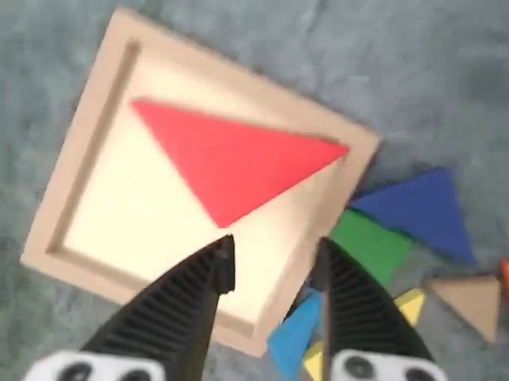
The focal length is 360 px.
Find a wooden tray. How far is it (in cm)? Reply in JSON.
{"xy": [238, 81], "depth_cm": 15.2}
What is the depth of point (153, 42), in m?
0.150
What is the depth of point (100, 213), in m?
0.169
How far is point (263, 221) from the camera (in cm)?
17.0
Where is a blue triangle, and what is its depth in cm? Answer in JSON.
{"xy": [414, 213], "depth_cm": 16.4}
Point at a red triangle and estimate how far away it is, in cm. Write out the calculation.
Position in the image: (230, 163)
Endpoints: (217, 225), (240, 122)
Apparent size = √((240 - 217)² + (225 - 122)²) = 106 px
Real size ≈ 4.7 cm
Depth = focal length × real size / apparent size = 360 × 4.7 / 106 = 16.0 cm
